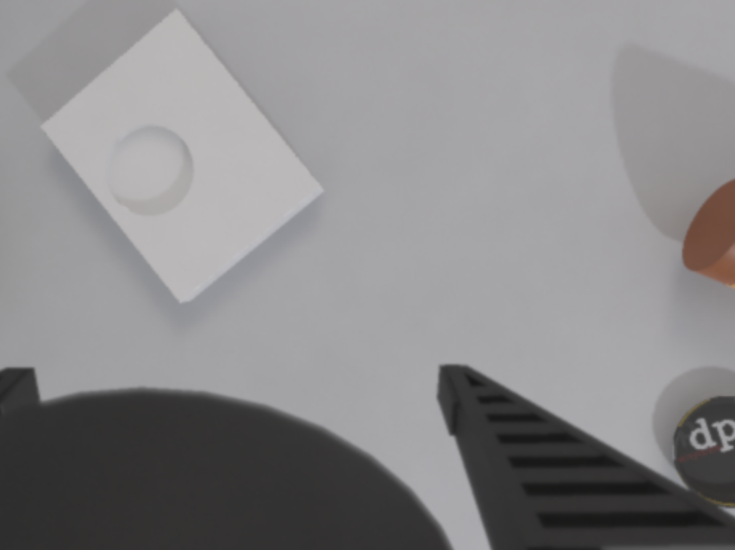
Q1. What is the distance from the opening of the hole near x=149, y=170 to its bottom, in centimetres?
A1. 0.5

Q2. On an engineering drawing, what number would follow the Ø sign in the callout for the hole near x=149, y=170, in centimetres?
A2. 4.3

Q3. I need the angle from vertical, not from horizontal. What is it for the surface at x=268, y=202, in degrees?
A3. 90

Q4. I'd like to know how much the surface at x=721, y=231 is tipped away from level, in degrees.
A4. 90

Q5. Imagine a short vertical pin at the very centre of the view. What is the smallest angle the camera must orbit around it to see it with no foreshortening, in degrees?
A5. 89

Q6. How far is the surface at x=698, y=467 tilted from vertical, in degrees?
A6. 90

